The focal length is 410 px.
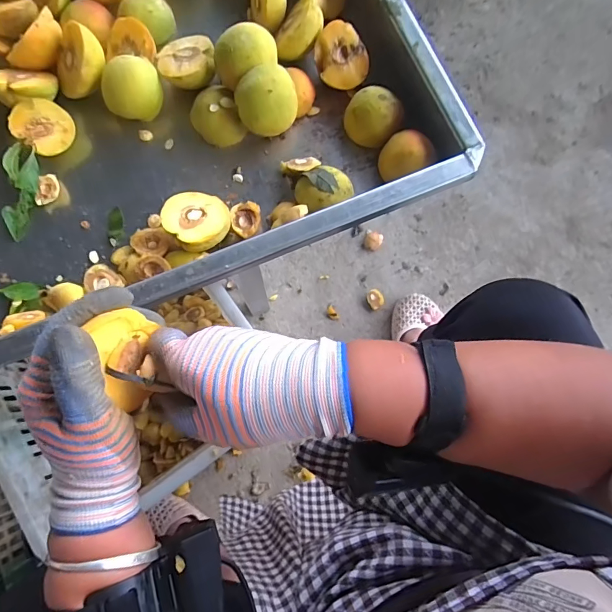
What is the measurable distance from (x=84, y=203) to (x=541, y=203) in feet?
3.018

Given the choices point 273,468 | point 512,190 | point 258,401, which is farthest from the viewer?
point 512,190

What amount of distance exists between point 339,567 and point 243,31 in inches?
20.30

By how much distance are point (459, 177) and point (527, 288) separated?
11.9 cm

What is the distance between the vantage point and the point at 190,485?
2.498 ft

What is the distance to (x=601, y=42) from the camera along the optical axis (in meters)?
0.977

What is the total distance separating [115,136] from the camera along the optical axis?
1.481ft

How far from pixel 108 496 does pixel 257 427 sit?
0.376 feet

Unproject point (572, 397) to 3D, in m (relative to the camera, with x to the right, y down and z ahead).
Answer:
(0.152, 0.052, 0.237)

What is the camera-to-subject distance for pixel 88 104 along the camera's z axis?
46.9cm

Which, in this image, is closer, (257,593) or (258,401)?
(258,401)

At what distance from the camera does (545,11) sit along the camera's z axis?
3.236 feet

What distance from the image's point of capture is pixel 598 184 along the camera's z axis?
93.8 centimetres

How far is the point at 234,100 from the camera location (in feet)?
1.364

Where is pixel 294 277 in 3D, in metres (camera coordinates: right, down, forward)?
(-0.025, -0.060, 0.848)

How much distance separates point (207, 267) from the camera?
358 mm

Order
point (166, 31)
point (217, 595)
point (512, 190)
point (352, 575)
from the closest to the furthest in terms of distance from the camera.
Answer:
1. point (217, 595)
2. point (352, 575)
3. point (166, 31)
4. point (512, 190)

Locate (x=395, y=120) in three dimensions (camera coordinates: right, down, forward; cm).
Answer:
(9.2, -19.3, 42.6)

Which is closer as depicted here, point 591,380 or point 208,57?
point 591,380

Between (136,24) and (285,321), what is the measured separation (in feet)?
1.755

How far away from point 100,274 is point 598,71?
3.832 ft

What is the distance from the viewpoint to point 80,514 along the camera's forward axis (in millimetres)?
253

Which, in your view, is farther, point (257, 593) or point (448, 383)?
point (257, 593)
